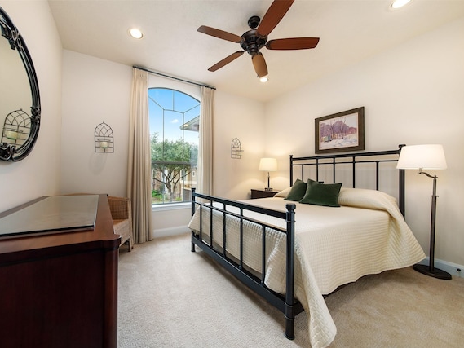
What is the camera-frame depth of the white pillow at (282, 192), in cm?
320.1
